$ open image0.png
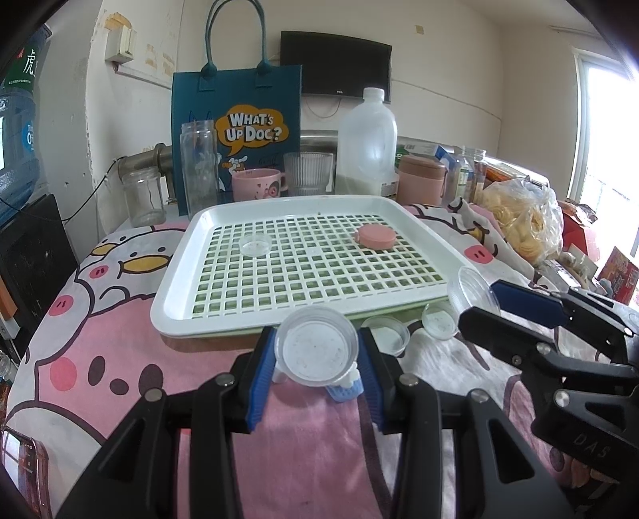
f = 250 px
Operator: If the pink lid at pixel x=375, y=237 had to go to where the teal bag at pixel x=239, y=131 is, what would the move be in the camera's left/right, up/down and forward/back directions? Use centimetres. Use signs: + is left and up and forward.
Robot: [+22.3, +22.8, +11.0]
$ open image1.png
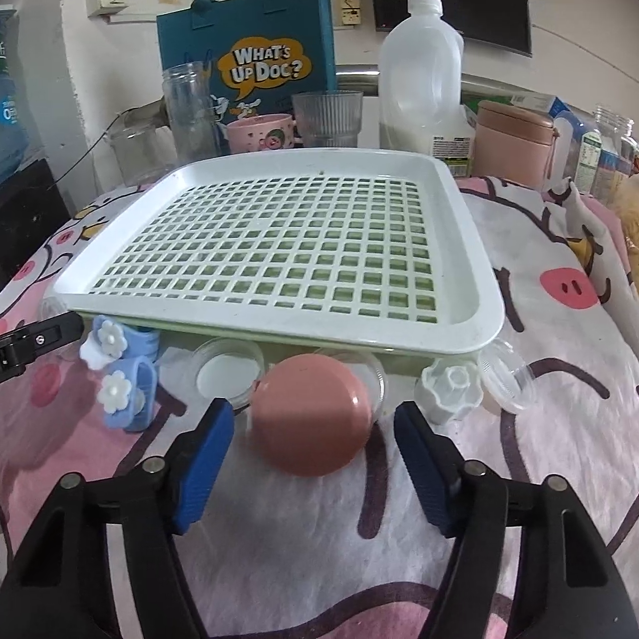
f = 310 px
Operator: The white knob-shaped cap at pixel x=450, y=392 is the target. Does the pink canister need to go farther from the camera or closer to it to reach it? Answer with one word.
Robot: closer
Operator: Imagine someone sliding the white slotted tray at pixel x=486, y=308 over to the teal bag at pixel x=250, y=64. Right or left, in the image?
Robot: left
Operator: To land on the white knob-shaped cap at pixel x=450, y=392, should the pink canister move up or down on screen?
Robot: down
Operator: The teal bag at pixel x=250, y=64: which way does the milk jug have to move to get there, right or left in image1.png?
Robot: left
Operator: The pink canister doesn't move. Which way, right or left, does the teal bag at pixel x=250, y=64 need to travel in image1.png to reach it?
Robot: right
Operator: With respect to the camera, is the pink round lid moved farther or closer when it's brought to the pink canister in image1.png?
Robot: farther
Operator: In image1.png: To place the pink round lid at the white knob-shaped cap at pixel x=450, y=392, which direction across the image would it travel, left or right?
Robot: right
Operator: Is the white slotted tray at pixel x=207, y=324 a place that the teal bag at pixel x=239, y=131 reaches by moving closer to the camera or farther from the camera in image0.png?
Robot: closer
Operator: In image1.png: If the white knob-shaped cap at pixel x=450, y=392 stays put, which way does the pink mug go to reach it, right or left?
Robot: right
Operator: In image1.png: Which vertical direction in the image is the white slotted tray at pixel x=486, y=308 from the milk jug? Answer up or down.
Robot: down
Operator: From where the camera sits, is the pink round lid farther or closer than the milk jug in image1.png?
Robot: closer
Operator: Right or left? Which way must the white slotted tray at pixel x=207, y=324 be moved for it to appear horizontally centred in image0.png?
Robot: right
